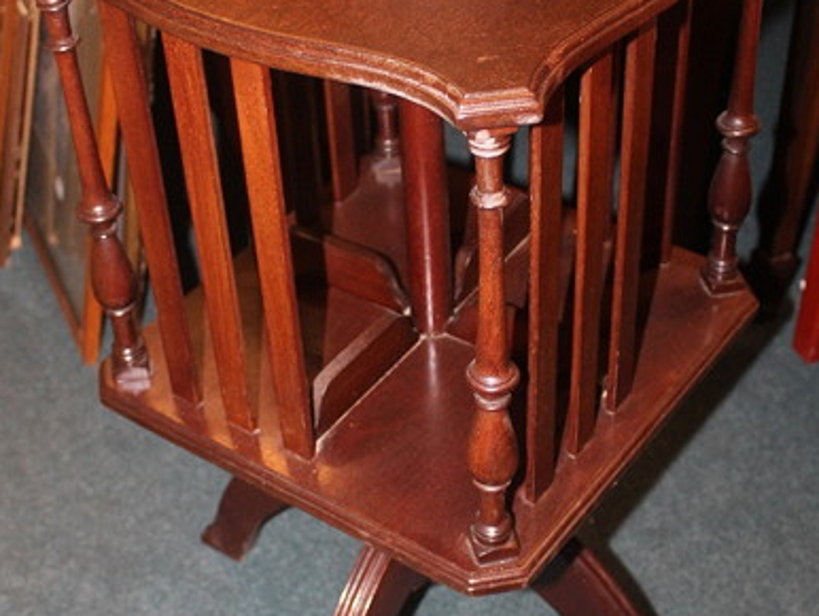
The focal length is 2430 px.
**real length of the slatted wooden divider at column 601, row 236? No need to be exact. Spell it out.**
Thirty-one centimetres

